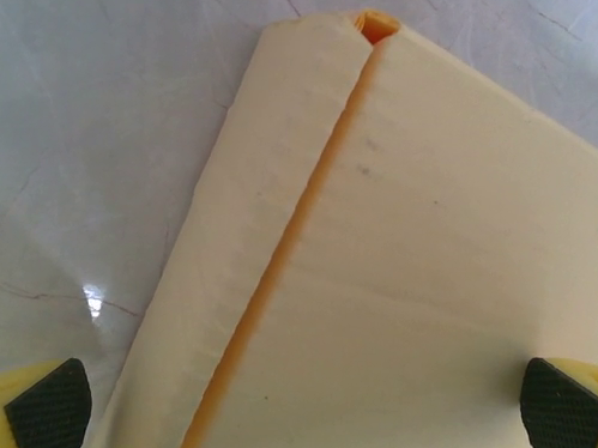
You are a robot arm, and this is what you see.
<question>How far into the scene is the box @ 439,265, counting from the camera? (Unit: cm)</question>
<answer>8.8 centimeters.</answer>
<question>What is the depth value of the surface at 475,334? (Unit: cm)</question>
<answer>9.7 centimeters.</answer>
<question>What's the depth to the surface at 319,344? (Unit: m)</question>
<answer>0.084 meters.</answer>
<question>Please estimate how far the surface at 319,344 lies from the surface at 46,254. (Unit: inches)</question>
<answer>2.2 inches.</answer>
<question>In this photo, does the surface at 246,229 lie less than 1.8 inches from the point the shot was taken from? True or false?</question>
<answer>False.</answer>
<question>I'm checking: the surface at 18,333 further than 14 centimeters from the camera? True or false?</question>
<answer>False.</answer>
